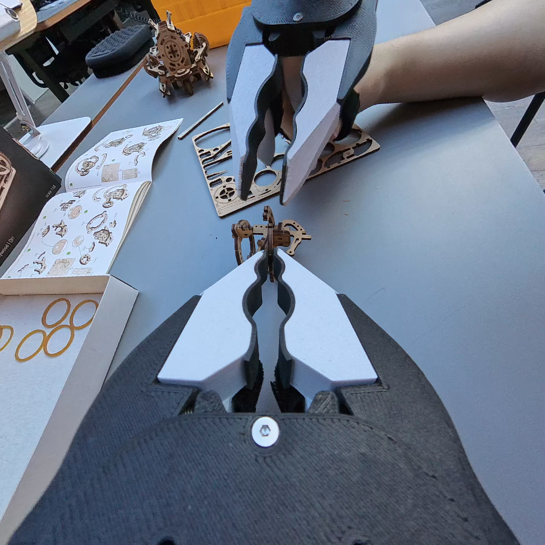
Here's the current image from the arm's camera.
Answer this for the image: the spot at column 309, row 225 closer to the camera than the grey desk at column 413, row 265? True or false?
false
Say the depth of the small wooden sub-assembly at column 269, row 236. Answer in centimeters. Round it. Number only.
14
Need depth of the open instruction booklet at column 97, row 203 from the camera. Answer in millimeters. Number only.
275
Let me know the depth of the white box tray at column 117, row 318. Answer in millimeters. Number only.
186
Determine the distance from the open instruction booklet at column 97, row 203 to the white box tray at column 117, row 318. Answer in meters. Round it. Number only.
0.17
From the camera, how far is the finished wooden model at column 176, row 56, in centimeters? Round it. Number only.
37
